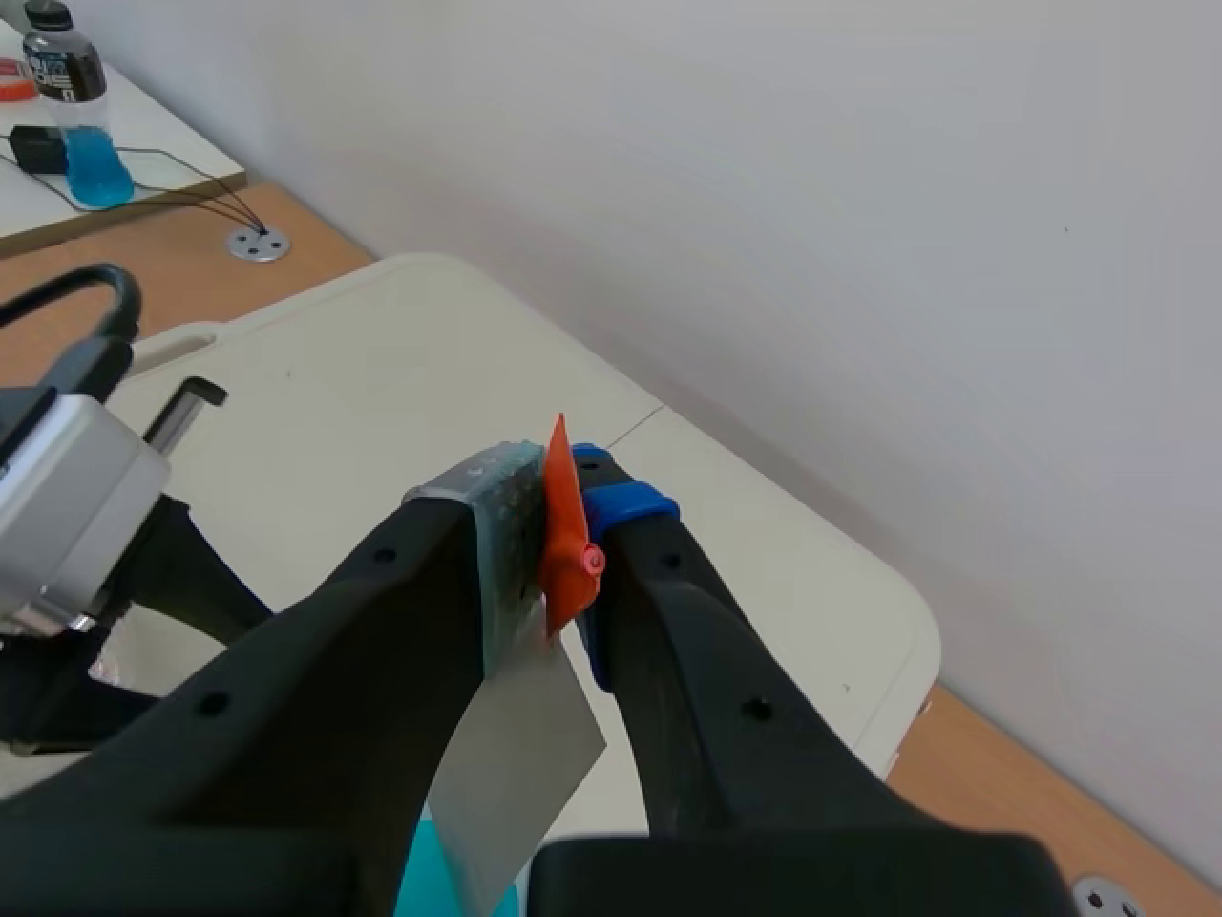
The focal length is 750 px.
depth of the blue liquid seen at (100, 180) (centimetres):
91.2
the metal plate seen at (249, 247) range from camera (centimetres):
94.3
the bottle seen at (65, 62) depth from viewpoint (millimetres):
800
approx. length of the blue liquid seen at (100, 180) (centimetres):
9.0
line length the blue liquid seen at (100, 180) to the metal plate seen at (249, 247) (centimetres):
19.0
